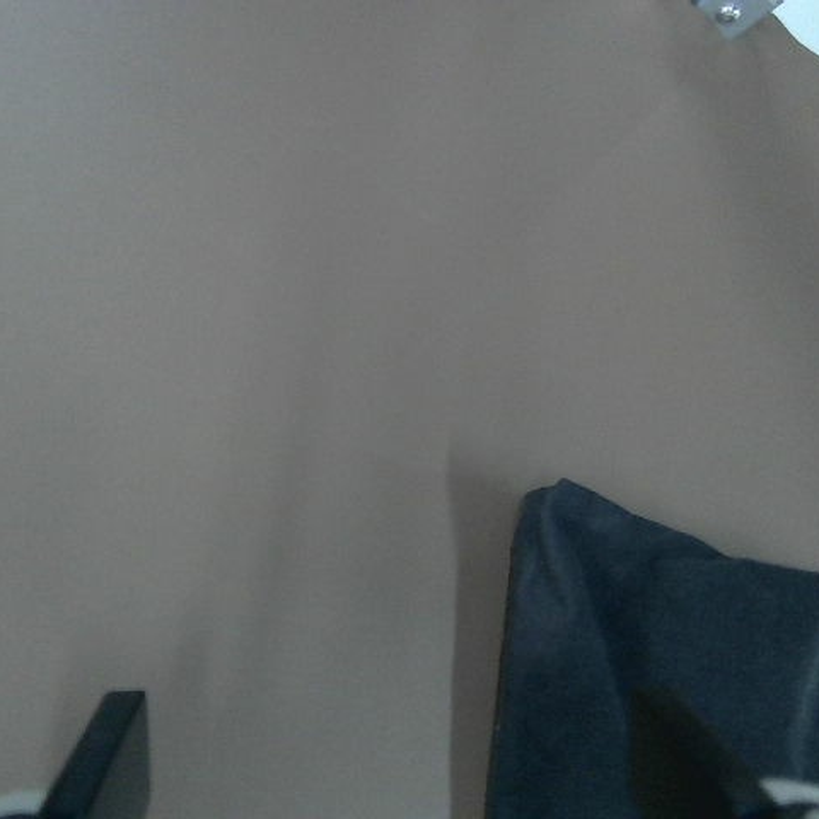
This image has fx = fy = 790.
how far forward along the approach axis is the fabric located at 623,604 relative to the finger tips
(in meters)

0.083 m

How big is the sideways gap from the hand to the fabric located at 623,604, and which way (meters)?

Right 0.079 m

